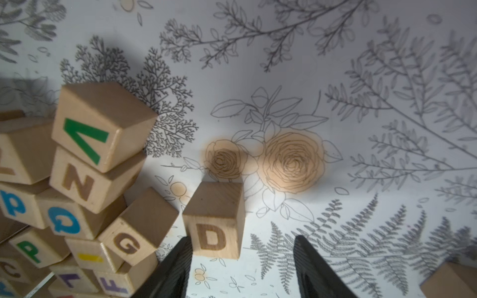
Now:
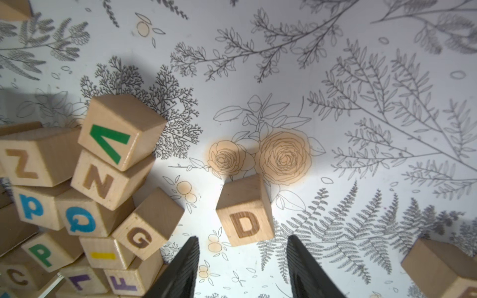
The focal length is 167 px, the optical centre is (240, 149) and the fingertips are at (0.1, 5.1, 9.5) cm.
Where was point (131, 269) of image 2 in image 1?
[121, 273]
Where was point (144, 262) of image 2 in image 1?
[133, 267]
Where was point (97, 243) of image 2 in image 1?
[83, 245]
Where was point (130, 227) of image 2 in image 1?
[116, 232]
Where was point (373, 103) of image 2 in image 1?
[409, 102]
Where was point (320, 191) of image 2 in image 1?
[332, 202]
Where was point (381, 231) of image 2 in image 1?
[401, 251]
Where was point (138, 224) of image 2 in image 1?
[124, 229]
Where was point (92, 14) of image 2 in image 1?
out of view
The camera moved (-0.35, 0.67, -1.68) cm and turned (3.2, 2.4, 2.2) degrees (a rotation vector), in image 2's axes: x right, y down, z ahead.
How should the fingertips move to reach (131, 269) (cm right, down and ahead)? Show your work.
Match in image 1: (121, 273)
Lens distortion: small
With the camera's turn undone = (121, 273) rotated by (-3.2, -2.4, -2.2) degrees = (110, 298)
Disparity in y = 298 − 269 = 29 px
Pixels from centre = 298 − 149 = 149 px
Depth = (focal length × move down − pixels from centre × move ahead) ÷ disparity = (167 × 0.67 − 149 × (-1.68)) ÷ 29 = (111.89 − (-250.32)) ÷ 29 = 362.21 ÷ 29 = 12.5 cm
Right of the camera ≈ -8.2 cm
Down from the camera ≈ 8.4 cm
From the fingertips = (right, down, depth) − fingertips = (-8.2, 8.4, 12.5) − (0.1, 5.1, 9.5) = (-8.3, 3.3, 3.0) cm
Between the fingers? no
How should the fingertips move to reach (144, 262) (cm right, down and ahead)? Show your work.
Match in image 1: (133, 267)
Lens distortion: small
With the camera's turn undone = (133, 267) rotated by (-3.2, -2.4, -2.2) degrees = (123, 290)
Disparity in y = 290 − 262 = 28 px
Pixels from centre = 290 − 149 = 141 px
Depth = (focal length × move down − pixels from centre × move ahead) ÷ disparity = (167 × 0.67 − 141 × (-1.68)) ÷ 28 = (111.89 − (-236.88)) ÷ 28 = 348.77 ÷ 28 = 12.5 cm
Right of the camera ≈ -7.3 cm
Down from the camera ≈ 7.8 cm
From the fingertips = (right, down, depth) − fingertips = (-7.3, 7.8, 12.5) − (0.1, 5.1, 9.5) = (-7.4, 2.7, 3.0) cm
Between the fingers? no
